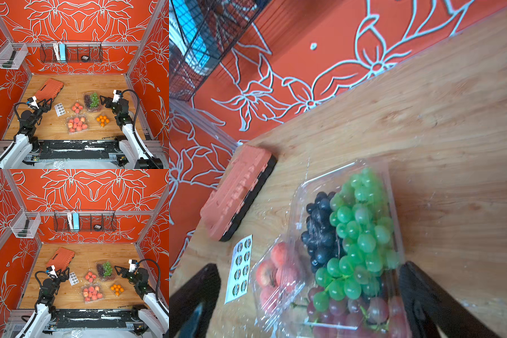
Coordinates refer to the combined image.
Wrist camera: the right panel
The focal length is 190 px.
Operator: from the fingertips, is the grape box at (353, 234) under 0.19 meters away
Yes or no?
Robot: yes
